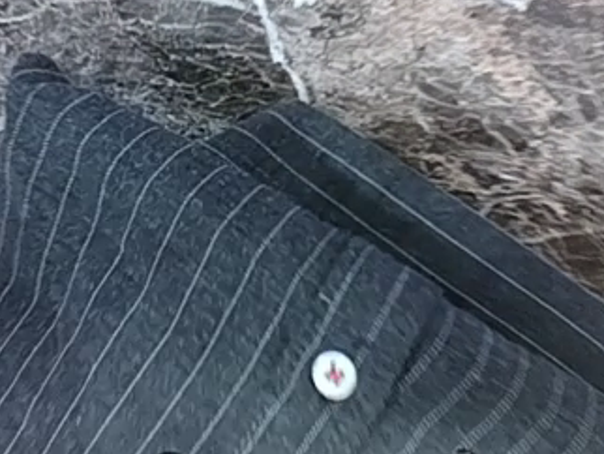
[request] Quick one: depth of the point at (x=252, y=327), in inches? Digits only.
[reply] 6.4
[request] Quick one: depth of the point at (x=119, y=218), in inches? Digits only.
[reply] 6.7
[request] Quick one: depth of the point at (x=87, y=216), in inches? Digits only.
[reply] 6.8
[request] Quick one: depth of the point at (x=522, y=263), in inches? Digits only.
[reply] 7.0
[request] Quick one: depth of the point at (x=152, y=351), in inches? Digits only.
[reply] 6.5
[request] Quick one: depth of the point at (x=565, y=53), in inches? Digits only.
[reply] 8.1
